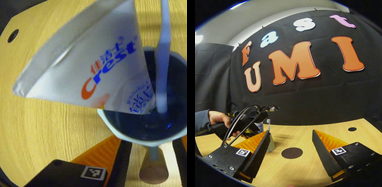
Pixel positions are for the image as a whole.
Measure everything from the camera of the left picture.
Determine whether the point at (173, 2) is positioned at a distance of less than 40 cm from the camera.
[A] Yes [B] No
A
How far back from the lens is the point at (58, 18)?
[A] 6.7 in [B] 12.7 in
B
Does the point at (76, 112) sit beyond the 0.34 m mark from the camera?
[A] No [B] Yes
A
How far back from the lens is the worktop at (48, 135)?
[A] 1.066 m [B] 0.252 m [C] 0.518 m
B
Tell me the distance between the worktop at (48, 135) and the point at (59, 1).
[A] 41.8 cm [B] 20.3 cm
A
